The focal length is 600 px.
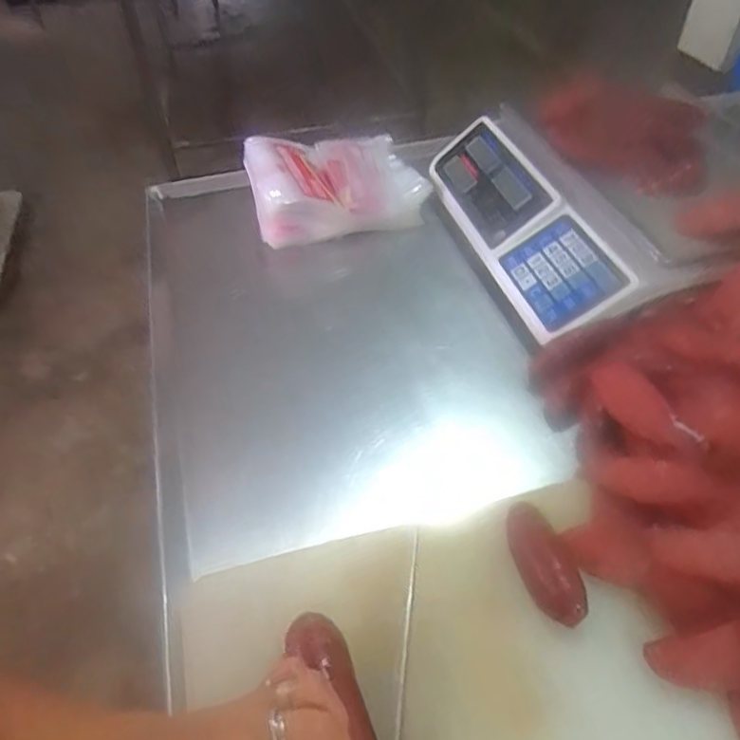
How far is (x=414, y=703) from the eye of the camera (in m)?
0.332

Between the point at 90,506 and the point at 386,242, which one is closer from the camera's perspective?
the point at 386,242

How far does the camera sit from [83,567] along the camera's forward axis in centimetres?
140.0

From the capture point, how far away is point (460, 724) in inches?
12.96

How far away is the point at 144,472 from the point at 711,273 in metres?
1.428

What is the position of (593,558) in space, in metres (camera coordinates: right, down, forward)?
(0.147, 0.123, 0.391)

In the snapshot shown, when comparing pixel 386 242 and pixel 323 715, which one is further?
pixel 386 242

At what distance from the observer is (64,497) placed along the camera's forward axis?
1541mm

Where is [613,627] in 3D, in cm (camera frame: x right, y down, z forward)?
(14.7, 15.5, 35.9)

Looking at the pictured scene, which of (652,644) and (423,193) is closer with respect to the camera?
(652,644)

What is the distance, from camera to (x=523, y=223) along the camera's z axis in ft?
2.025

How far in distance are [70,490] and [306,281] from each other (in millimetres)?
1177

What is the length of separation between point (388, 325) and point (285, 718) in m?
0.523

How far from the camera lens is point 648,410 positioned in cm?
43.3

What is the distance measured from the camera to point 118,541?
145.2 centimetres

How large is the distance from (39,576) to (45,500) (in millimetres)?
211

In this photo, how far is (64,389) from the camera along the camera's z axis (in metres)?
1.715

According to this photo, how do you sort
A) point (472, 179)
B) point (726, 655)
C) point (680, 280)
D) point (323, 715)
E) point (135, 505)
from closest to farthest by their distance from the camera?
point (323, 715) → point (726, 655) → point (680, 280) → point (472, 179) → point (135, 505)

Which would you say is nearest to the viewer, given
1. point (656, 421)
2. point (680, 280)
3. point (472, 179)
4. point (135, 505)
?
point (656, 421)

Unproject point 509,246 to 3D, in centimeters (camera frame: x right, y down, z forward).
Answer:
(14.6, -12.9, 62.2)

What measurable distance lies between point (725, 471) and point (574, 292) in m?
0.221

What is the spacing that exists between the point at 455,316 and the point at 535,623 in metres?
0.428

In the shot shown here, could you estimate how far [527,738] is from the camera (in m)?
0.328
